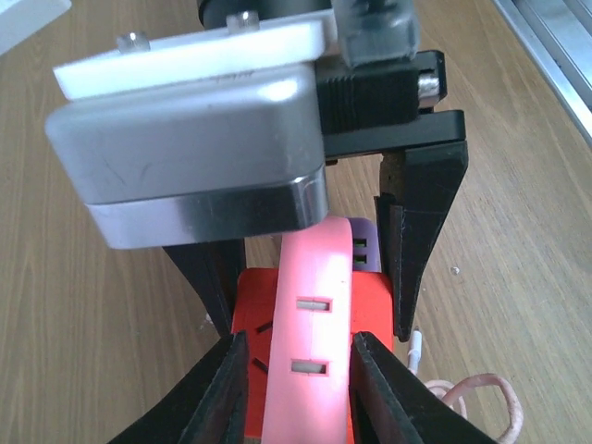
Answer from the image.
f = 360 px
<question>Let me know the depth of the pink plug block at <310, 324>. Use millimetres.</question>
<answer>103 mm</answer>
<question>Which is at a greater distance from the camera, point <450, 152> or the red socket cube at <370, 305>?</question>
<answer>the red socket cube at <370, 305></answer>
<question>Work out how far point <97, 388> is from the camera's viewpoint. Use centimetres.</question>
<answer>23.5 cm</answer>
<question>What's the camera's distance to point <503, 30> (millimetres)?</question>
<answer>266 mm</answer>
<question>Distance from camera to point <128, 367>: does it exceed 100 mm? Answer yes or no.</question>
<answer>yes</answer>
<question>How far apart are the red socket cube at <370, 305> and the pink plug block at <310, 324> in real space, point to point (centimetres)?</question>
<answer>3.7 cm</answer>
